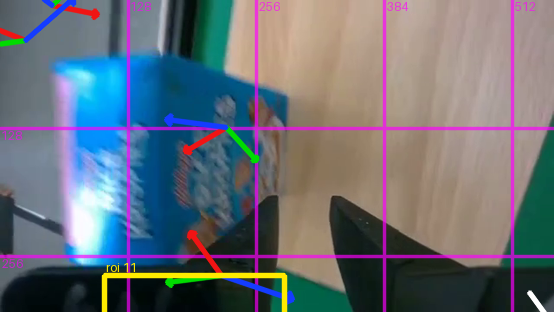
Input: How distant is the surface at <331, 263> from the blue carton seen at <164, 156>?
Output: 14.6 cm
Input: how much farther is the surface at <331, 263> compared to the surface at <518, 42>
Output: 4.6 cm
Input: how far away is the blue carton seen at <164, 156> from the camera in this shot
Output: 8.6 cm
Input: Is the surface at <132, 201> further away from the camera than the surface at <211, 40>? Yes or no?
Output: no
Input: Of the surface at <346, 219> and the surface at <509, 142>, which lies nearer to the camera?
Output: the surface at <346, 219>
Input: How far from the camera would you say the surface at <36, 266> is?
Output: 178.3 cm
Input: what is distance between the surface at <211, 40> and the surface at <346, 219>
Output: 22.7 cm
